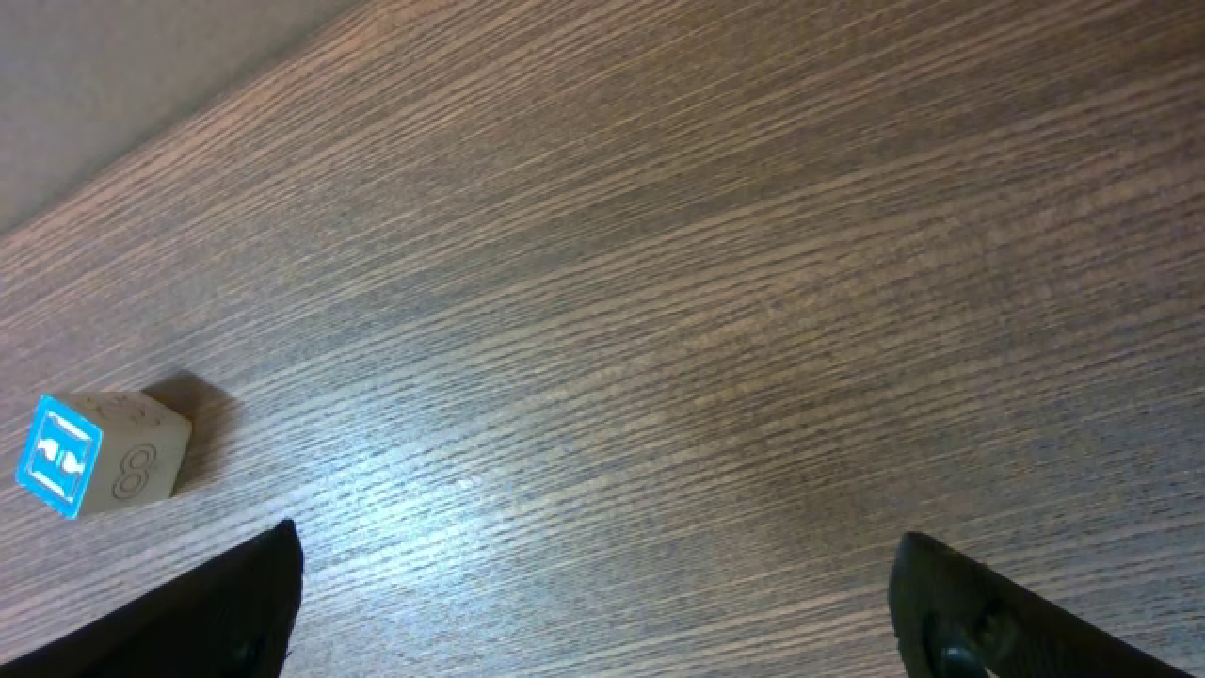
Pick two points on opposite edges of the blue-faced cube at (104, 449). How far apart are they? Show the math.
Actual size ≈ 3.6 cm
Endpoints: (104, 392), (104, 511)
Size in the image = 511 − 392 = 119 px
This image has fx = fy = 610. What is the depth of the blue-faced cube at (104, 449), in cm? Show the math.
Distance = focal length × actual size / size in the image = 610 × 3.6 / 119 = 18.5 cm
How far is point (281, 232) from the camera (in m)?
0.20
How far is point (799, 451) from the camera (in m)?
0.15
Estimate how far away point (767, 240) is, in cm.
15.8
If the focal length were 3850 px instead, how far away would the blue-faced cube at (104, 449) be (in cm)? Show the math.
Distance = focal length × actual size / size in the image = 3850 × 3.6 / 119 = 116.5 cm
